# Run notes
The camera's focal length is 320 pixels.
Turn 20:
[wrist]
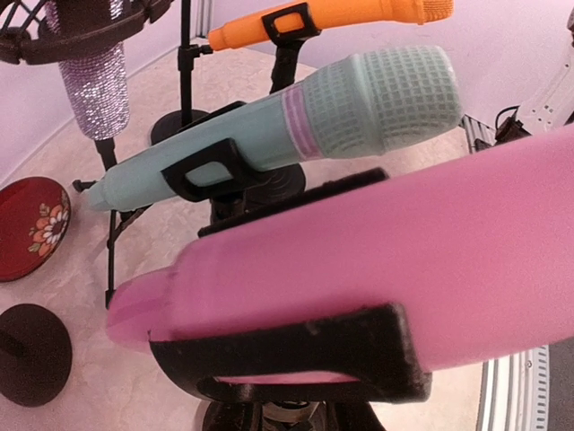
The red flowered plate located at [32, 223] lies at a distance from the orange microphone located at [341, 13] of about 41.8 cm.
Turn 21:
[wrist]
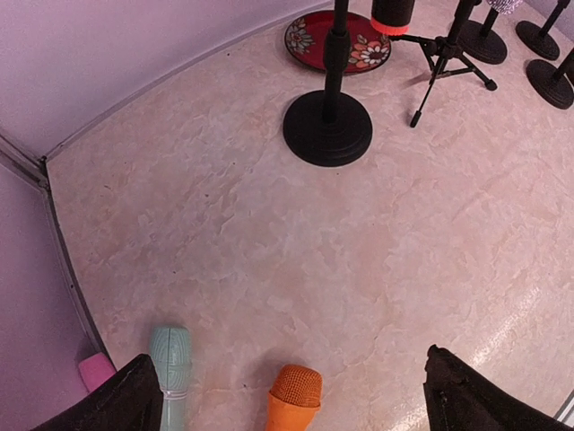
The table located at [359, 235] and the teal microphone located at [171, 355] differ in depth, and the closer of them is the teal microphone.
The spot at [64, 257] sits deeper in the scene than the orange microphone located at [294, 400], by 12.0 cm.
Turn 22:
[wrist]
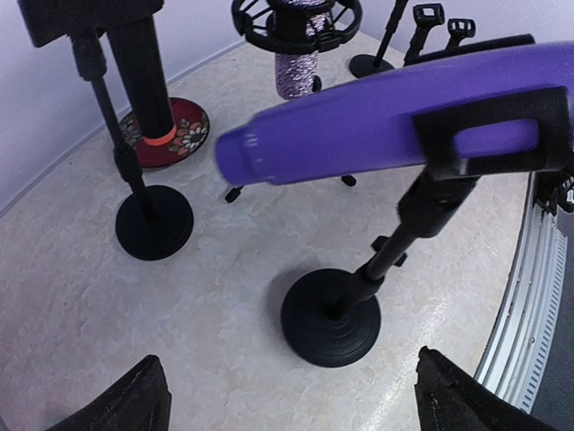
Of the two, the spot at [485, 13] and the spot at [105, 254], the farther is the spot at [485, 13].
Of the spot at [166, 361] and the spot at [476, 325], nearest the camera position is the spot at [166, 361].
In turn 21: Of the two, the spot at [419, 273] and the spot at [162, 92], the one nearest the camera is the spot at [419, 273].
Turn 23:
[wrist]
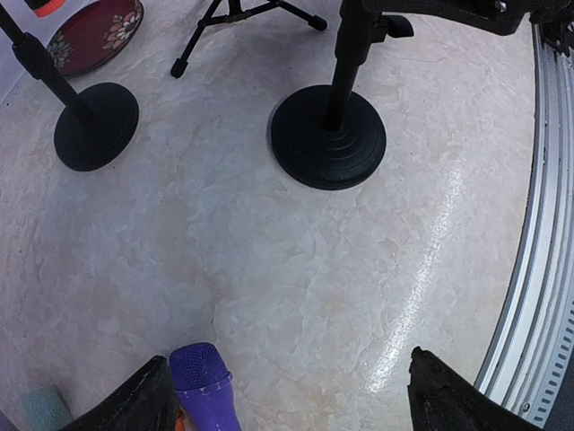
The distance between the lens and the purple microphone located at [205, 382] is 20.2 cm.
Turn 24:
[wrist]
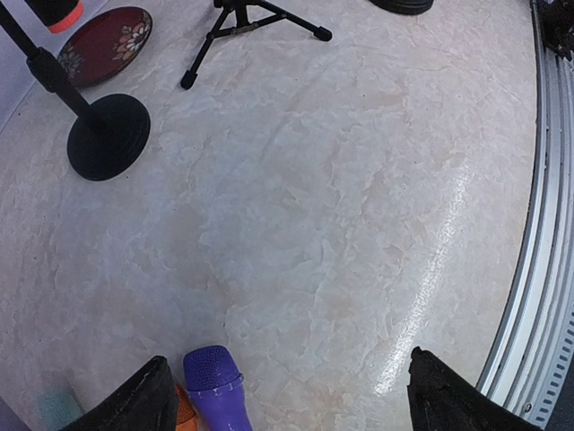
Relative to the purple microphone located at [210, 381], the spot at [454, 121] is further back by 11.4 cm.
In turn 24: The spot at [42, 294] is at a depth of 27.3 cm.
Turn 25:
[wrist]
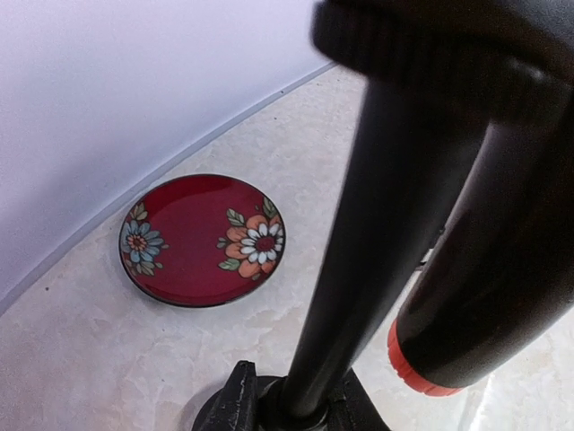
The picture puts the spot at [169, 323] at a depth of 24.3 cm.
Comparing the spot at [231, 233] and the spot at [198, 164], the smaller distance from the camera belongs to the spot at [231, 233].
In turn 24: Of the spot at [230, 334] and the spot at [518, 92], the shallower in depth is the spot at [230, 334].
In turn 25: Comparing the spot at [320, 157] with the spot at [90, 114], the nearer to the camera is the spot at [90, 114].
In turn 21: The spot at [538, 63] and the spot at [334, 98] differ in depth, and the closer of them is the spot at [334, 98].
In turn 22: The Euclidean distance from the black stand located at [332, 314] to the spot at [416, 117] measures 29.3 cm.
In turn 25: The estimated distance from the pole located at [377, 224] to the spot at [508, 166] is 3.2 cm.
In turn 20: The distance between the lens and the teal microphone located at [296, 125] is 12.2 cm.
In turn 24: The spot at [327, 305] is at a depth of 27.4 cm.
